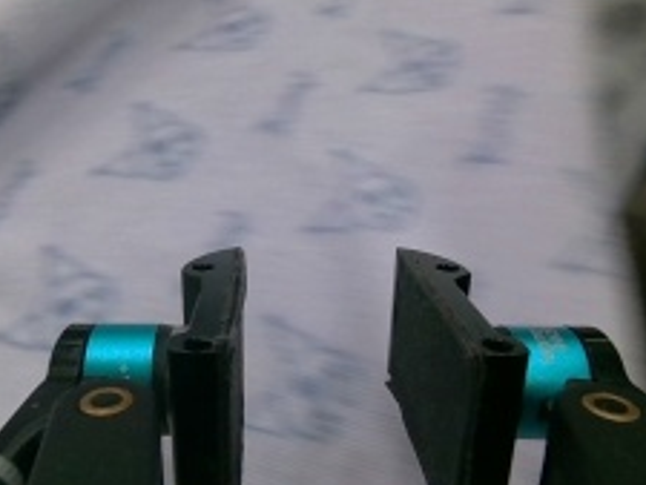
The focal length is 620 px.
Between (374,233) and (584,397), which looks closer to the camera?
(584,397)

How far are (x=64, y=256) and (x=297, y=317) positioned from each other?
0.204 ft

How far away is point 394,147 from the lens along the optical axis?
0.18 m

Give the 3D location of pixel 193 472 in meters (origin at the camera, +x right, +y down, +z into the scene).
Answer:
(-0.016, 0.029, 0.076)

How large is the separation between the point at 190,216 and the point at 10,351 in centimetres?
5.8

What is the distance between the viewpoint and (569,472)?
67 millimetres

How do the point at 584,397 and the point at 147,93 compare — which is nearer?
the point at 584,397

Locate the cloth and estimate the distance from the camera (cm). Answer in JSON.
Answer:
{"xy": [225, 144], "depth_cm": 18.1}

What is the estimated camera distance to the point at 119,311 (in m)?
0.14

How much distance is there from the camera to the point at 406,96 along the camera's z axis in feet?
0.63

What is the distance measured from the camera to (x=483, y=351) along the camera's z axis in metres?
0.08

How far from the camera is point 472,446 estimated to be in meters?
0.08

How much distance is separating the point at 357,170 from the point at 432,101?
1.40 inches

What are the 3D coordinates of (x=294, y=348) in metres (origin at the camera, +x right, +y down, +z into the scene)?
(-0.007, 0.024, 0.138)

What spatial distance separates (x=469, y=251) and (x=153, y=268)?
79 millimetres

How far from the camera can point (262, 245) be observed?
16.1 centimetres

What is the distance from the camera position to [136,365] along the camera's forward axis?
77mm

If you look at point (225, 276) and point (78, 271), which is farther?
point (78, 271)
